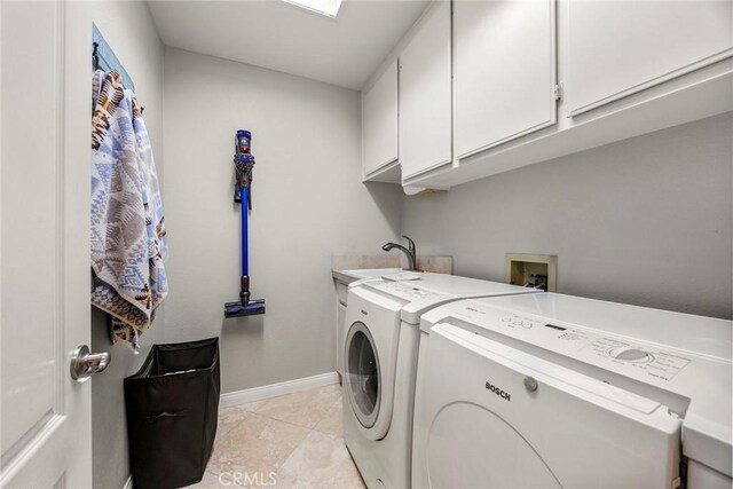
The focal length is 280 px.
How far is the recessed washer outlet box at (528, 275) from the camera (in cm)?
132.5
